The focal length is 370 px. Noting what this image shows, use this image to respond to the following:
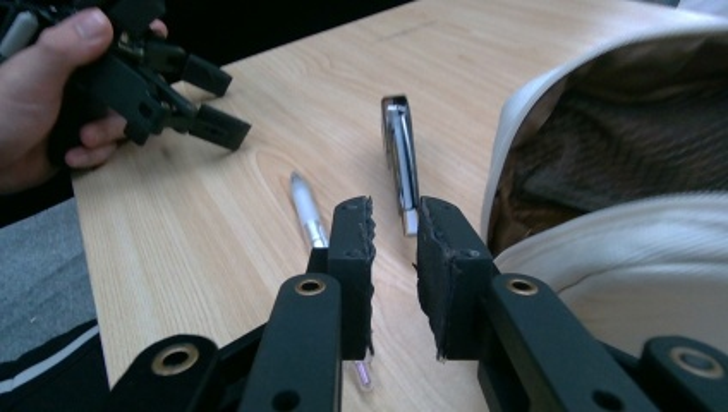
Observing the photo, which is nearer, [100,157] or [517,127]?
[517,127]

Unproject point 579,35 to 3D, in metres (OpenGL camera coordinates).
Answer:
(0.223, 0.177, -0.380)

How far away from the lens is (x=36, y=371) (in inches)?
10.49

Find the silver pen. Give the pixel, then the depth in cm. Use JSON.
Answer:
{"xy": [306, 210], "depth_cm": 22.4}

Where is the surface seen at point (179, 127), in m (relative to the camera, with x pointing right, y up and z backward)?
(-0.122, 0.053, -0.247)

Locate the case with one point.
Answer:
(603,249)

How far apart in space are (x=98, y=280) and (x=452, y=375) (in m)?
0.198

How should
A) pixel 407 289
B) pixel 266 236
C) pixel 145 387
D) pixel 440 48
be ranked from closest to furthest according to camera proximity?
pixel 145 387 → pixel 407 289 → pixel 266 236 → pixel 440 48

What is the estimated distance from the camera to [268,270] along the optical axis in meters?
0.205

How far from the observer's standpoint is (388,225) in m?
0.219

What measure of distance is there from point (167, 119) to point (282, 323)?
218 mm

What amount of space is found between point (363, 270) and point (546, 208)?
97mm

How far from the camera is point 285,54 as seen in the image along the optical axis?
411 millimetres

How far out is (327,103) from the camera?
324 millimetres

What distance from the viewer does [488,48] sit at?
0.375 meters

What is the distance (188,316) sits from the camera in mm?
189

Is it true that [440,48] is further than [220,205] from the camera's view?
Yes

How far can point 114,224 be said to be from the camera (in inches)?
9.54

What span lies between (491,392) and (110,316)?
200 mm
